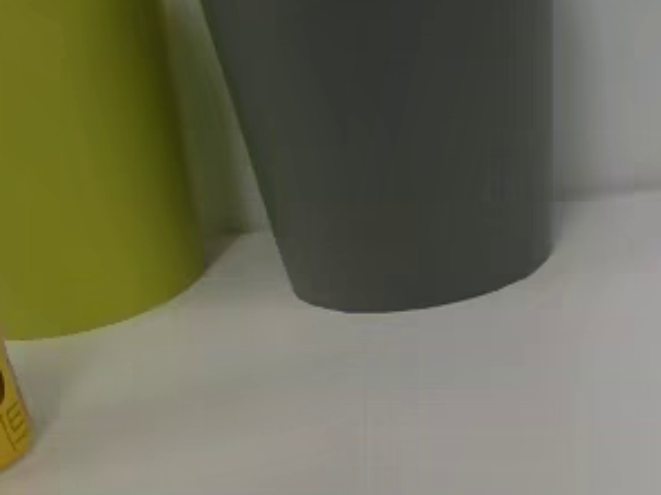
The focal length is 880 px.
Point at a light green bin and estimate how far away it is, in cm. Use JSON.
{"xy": [43, 88], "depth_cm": 47.4}
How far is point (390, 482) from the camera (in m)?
0.32
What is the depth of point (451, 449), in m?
0.33
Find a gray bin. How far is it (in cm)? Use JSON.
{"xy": [379, 34], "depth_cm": 40.0}
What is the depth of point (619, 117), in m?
0.56
